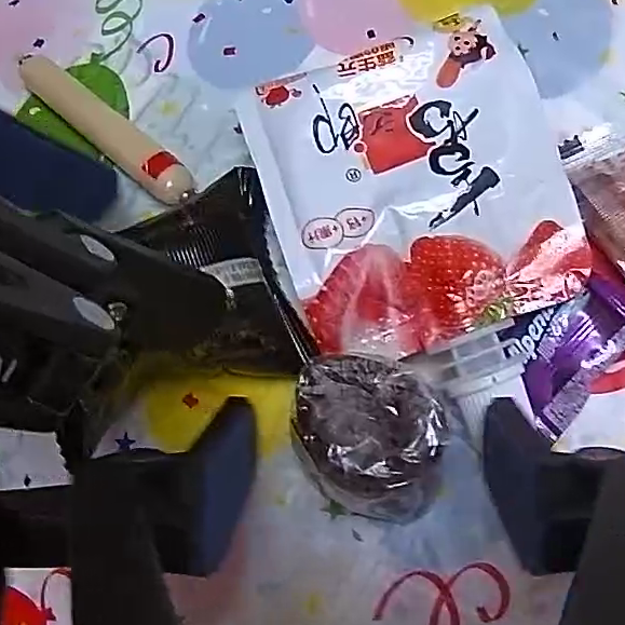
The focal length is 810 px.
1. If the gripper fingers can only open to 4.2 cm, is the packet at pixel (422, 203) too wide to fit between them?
yes
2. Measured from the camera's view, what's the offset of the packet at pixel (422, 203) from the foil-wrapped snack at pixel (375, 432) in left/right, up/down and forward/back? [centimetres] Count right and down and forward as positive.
(+1.1, -4.7, +1.8)
